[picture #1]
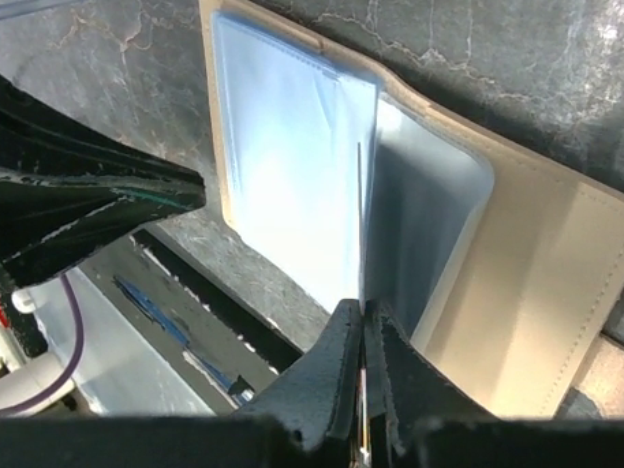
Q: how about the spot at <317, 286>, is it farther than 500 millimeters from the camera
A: no
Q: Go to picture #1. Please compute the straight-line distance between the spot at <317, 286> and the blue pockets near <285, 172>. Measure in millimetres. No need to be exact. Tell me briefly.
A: Just about 47 millimeters.
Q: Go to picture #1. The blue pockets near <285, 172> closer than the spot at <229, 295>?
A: yes
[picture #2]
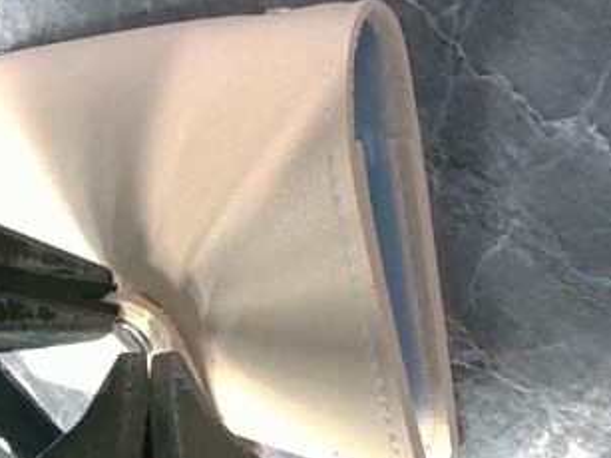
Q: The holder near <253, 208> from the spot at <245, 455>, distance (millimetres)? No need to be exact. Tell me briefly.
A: Straight line: 43 millimeters.
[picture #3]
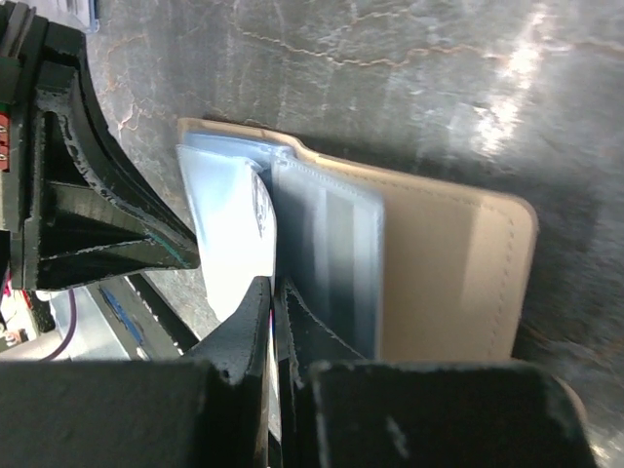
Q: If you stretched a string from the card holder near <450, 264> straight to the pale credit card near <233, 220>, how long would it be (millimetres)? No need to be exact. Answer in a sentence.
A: It comes to 93 millimeters.
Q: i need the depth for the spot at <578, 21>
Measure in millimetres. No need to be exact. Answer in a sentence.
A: That's 79 millimeters.
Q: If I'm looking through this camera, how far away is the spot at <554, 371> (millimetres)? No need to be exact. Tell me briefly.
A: About 102 millimeters from the camera.
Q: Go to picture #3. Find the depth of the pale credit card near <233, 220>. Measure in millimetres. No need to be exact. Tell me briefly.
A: 171 millimeters or so.
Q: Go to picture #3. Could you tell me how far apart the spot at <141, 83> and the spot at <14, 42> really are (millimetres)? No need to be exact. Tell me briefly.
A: About 101 millimeters, straight-line.
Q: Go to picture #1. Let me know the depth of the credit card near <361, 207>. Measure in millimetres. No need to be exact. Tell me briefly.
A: Somewhere near 179 millimeters.
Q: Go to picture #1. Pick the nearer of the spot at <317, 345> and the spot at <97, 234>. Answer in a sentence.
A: It's the spot at <317, 345>.
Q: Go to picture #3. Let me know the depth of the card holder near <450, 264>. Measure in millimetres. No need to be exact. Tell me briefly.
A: About 107 millimeters from the camera.
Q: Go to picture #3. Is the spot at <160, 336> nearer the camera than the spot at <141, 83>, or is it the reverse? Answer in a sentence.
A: The spot at <141, 83> is in front.
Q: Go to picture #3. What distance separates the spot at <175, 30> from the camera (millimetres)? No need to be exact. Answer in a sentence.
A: It's about 180 millimeters away.
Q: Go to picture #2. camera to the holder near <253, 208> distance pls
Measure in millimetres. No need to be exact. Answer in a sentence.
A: The depth is 127 millimeters.
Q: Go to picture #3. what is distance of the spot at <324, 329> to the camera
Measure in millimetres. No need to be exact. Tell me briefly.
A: Depth: 95 millimeters.
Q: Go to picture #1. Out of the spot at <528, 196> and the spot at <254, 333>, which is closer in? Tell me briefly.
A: The spot at <528, 196>, it seems.
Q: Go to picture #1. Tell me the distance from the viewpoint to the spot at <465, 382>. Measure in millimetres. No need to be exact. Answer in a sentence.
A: That's 179 millimeters.
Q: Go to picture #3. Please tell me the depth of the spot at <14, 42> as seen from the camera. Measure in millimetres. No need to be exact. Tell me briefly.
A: About 124 millimeters from the camera.
